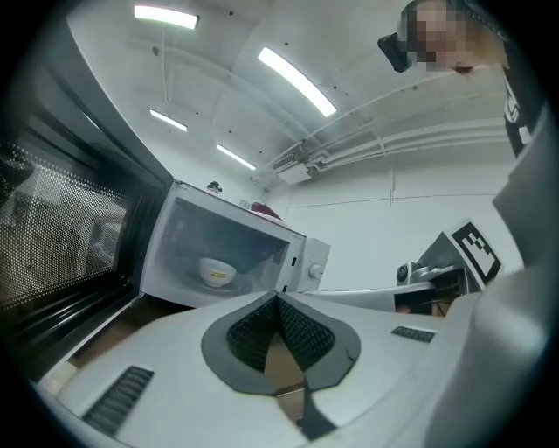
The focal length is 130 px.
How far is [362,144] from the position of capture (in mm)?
1721

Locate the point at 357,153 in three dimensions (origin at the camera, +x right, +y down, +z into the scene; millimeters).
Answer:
(1331, -1239, 1938)

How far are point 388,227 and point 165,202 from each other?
218.5 centimetres

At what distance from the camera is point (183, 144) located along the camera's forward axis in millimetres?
3214

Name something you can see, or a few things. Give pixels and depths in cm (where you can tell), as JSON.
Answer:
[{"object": "dark door", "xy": [61, 245]}, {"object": "microwave", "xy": [307, 260], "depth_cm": 33.0}]

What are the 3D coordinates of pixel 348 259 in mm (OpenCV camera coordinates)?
(1024, 523, 1852)

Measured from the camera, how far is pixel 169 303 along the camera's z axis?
20.7 cm

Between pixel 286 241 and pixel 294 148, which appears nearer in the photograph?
pixel 286 241

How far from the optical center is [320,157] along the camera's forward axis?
2.465m

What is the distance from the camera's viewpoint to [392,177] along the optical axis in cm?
169.6

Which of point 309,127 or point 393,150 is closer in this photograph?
point 393,150

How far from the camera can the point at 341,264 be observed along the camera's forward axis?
1.904 metres

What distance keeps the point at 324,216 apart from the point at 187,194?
252.8cm

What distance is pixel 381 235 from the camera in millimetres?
1593

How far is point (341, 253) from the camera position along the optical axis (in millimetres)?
1977

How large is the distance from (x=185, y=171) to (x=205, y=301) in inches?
178.99

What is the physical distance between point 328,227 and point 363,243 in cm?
72.8

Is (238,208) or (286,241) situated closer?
(238,208)
